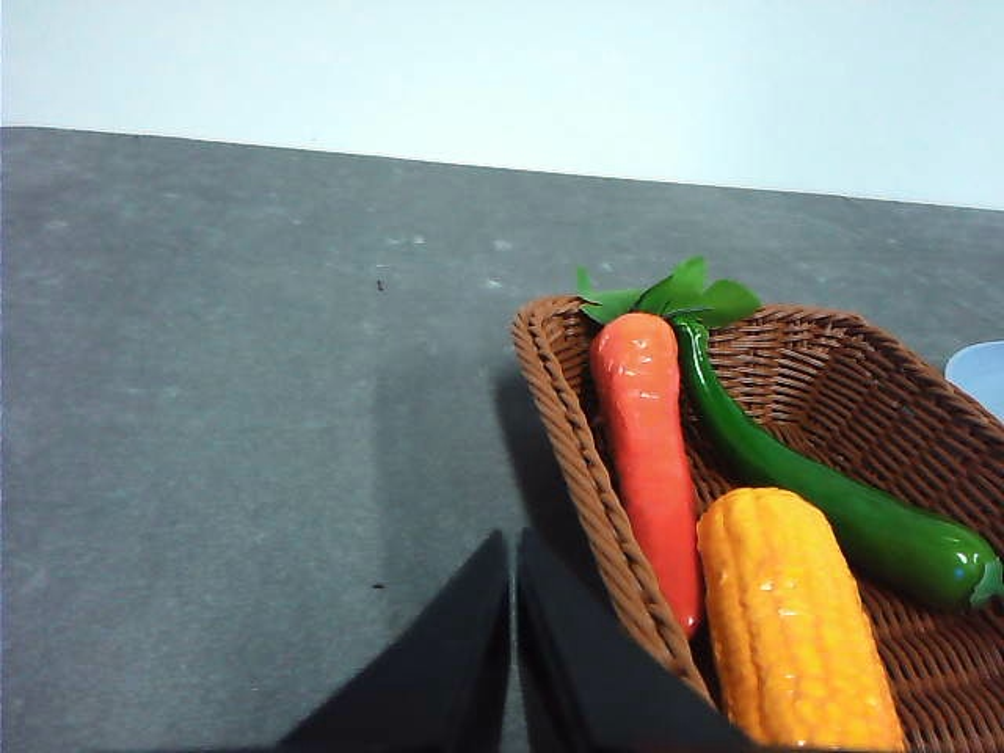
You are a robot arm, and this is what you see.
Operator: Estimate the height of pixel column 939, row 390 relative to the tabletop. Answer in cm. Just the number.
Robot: 6.5
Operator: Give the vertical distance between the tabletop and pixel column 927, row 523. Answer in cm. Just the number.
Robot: 4.8
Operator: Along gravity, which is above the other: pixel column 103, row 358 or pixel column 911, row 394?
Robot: pixel column 911, row 394
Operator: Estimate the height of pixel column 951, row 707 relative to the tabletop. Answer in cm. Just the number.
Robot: 1.6
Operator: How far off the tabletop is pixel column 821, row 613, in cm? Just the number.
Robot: 5.4
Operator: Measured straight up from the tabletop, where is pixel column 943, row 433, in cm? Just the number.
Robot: 5.3
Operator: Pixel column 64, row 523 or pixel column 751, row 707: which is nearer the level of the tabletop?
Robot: pixel column 64, row 523
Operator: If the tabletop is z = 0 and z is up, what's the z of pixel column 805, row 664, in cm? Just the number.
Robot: 5.2
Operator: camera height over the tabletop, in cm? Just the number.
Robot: 21.5
